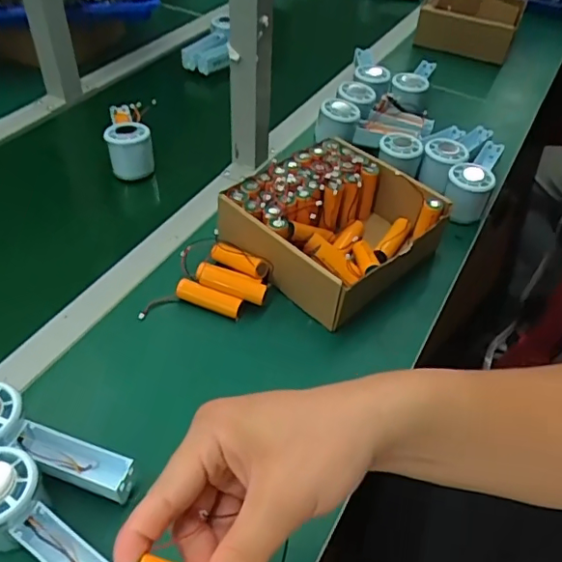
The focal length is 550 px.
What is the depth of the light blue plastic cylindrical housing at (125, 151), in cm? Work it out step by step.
Opposite edges: (128, 122), (128, 181)
True size ~ 7.9 cm
Size in the image = 181 - 122 = 59 px
Distance from the camera = focal length * true size / size in the image = 550 * 7.9 / 59 = 73.6 cm
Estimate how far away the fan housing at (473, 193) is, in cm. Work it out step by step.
Opposite edges: (470, 162), (470, 224)
True size ~ 7.8 cm
Size in the image = 224 - 162 = 62 px
Distance from the camera = focal length * true size / size in the image = 550 * 7.8 / 62 = 69.2 cm
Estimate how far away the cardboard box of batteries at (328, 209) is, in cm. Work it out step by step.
Opposite edges: (269, 164), (401, 276)
True size ~ 19.9 cm
Size in the image = sqrt((401 - 269)**2 + (276 - 164)**2) = 173 px
Distance from the camera = focal length * true size / size in the image = 550 * 19.9 / 173 = 63.3 cm
